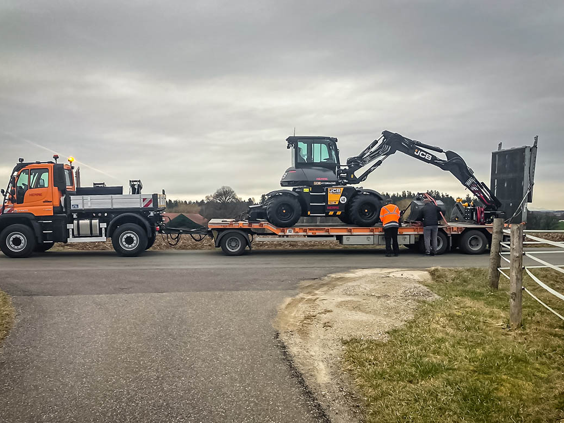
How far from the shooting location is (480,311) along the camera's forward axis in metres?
6.93

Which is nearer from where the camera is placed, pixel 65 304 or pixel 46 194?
pixel 65 304

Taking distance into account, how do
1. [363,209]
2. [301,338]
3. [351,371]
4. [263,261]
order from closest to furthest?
[351,371], [301,338], [263,261], [363,209]

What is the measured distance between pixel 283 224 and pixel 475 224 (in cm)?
746

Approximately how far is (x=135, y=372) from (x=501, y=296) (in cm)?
658

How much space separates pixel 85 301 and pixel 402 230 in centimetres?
1079

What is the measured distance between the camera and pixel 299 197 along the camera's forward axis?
15.4 meters

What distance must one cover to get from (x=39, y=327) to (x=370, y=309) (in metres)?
5.06

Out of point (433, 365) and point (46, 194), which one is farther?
point (46, 194)

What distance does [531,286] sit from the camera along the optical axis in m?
9.15

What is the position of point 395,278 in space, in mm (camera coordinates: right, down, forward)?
(2432, 1435, 9333)

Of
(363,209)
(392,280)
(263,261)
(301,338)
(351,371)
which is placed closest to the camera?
(351,371)

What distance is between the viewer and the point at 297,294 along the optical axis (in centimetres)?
831

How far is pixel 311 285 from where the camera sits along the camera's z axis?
916 cm

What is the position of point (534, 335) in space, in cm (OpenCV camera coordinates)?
(344, 169, 592)

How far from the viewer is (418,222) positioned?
15.9 m

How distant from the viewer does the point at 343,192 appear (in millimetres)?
15628

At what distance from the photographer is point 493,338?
225 inches

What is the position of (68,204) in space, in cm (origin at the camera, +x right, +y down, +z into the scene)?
(-718, -24, 1450)

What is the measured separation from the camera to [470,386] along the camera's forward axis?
4277 mm

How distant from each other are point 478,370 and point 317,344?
1.90 metres

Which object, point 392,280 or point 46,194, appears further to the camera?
point 46,194

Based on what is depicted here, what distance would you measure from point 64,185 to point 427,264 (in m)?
11.9
